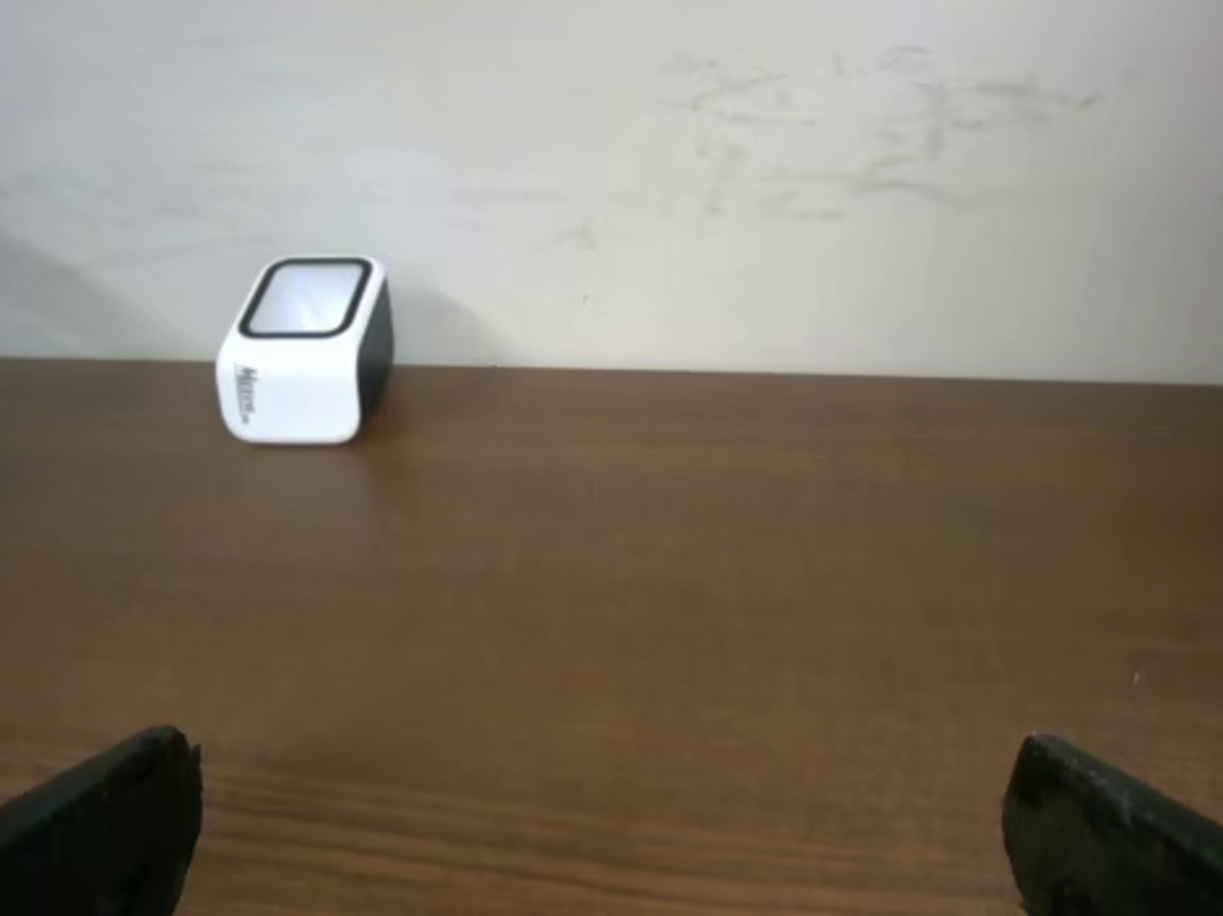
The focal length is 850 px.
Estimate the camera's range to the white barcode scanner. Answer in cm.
51.1cm
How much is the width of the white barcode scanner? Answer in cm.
10.9cm
